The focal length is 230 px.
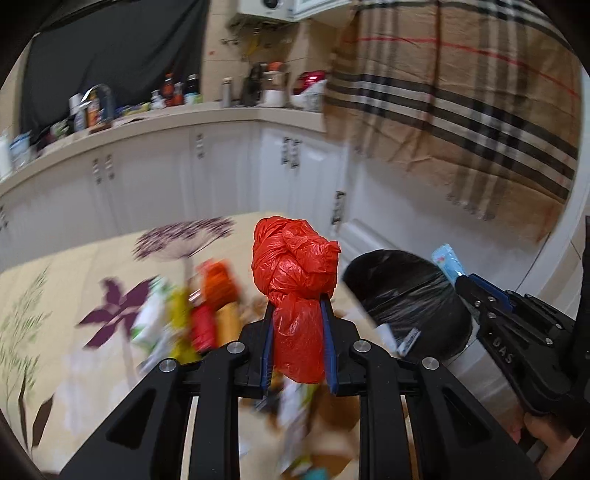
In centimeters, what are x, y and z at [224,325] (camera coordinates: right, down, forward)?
(-6.8, 7.0, 19.0)

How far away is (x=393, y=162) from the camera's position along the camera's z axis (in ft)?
1.414

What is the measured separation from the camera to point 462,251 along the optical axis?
40.1 centimetres

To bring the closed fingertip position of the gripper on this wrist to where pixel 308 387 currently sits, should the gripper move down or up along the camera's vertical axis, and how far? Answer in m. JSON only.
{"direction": "down", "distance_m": 0.072}

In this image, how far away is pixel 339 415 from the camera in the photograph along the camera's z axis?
0.147 meters

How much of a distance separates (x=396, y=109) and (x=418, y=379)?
49.8 cm

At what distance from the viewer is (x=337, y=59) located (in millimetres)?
420

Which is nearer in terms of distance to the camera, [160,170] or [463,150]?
[463,150]

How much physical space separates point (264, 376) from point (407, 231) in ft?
1.781

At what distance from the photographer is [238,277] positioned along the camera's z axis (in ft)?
0.881

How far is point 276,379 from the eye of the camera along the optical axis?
0.162 m

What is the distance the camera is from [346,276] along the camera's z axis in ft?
1.347

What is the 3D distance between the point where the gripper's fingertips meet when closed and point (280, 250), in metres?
0.035

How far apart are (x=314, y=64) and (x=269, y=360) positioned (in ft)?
5.026

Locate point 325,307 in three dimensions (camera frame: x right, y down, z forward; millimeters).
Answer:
(13, 29, 107)

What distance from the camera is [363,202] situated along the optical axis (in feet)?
2.045

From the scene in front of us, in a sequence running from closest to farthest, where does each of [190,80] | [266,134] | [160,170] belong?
[160,170] → [266,134] → [190,80]

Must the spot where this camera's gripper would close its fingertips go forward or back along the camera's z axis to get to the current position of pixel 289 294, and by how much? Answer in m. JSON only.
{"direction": "back", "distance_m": 0.019}

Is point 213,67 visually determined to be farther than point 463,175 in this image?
Yes

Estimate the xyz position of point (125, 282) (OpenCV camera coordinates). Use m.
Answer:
(-0.230, 0.046, 0.234)

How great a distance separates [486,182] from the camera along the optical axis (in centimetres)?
28.3

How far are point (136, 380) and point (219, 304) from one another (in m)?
0.120

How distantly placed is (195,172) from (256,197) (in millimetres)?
383

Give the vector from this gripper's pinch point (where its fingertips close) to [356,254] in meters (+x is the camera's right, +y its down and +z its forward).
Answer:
(0.187, -0.013, 0.573)

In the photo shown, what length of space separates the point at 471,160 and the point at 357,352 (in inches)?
16.09

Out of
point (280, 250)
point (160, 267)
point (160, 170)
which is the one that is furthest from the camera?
point (160, 170)
